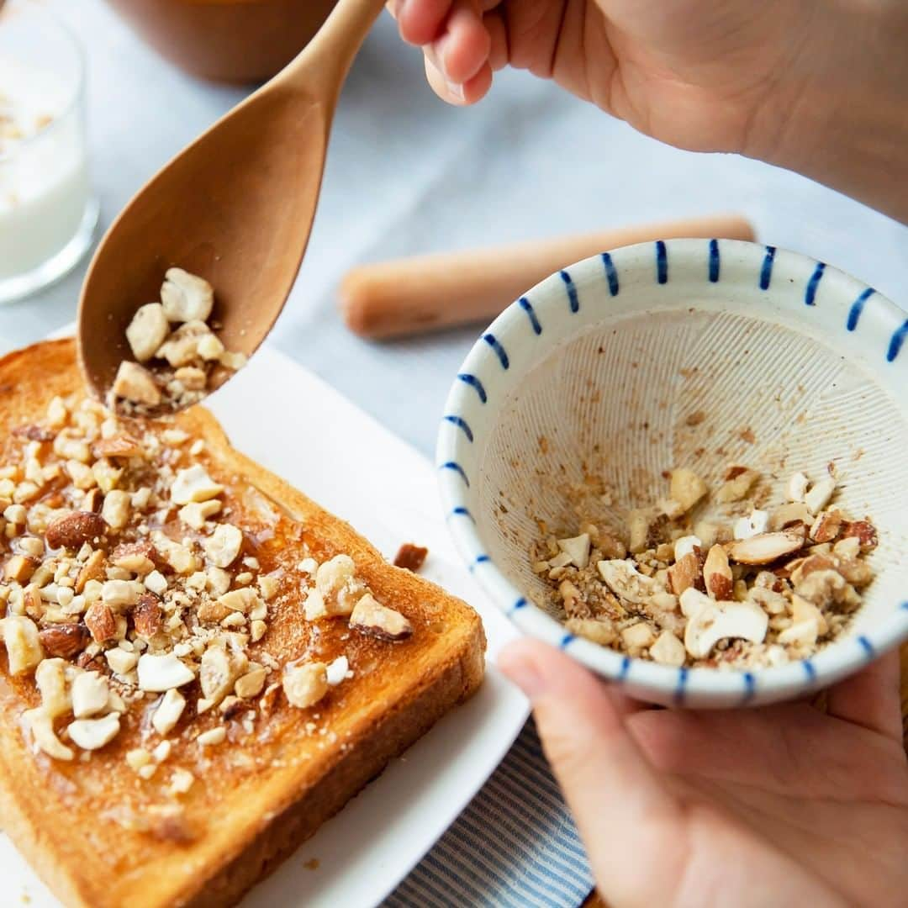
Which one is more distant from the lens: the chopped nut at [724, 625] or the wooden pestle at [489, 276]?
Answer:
The wooden pestle
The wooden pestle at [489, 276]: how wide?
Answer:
2.1 centimetres
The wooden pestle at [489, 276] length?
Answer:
13.6 centimetres
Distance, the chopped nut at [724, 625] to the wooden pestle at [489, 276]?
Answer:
20.1 centimetres
